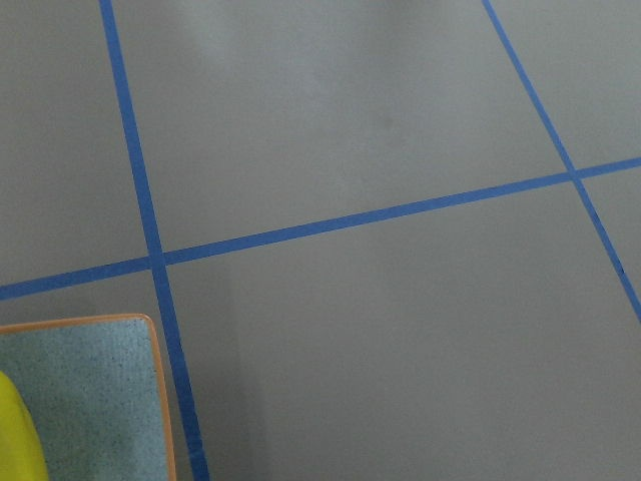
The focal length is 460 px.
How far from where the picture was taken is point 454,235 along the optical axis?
413 mm

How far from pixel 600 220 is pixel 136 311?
0.431 meters

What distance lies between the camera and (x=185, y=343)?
33.4 centimetres

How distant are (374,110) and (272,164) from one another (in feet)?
0.380

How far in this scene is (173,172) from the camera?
373 mm

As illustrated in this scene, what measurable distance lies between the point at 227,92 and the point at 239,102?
1.4 cm

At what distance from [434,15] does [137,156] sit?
34.4 cm

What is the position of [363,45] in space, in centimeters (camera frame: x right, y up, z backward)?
(4.2, 19.6, -46.2)

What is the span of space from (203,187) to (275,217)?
6.3 cm

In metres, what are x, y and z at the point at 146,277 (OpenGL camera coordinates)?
(-0.128, -0.025, -0.342)

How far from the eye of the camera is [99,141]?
36.8 centimetres

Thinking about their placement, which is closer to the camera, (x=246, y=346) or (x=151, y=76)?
(x=246, y=346)

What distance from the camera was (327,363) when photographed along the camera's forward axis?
1.154 feet

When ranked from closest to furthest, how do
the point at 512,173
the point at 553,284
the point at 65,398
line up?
the point at 65,398 < the point at 553,284 < the point at 512,173

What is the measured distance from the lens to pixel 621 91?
52.5cm

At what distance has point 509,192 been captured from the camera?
442 mm

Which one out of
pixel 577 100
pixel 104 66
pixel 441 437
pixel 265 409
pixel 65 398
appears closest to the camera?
pixel 65 398

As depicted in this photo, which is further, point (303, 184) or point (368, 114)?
point (368, 114)

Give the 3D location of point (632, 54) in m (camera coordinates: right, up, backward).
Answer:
(0.372, 0.224, -0.551)

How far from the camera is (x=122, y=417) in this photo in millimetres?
263

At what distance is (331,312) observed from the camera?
36.6cm

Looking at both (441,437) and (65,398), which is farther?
(441,437)

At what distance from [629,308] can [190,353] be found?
1.288 feet
